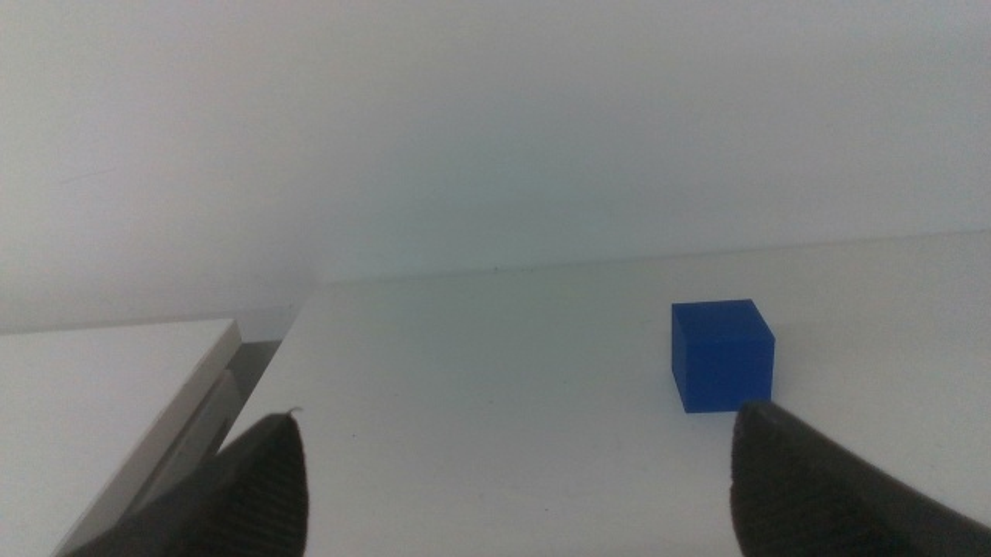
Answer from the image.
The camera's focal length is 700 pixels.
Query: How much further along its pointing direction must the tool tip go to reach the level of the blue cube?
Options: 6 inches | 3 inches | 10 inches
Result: 10 inches
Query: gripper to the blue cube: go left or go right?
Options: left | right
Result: right
